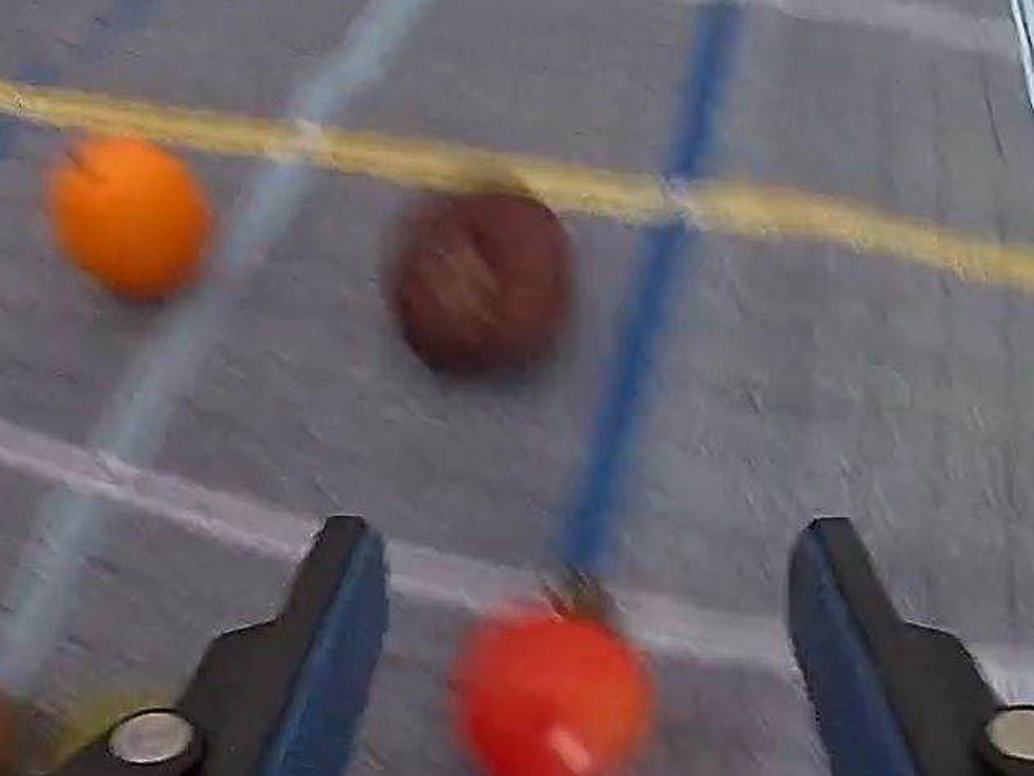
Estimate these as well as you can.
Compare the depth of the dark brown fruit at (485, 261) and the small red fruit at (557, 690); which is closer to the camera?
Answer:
Closer: the small red fruit
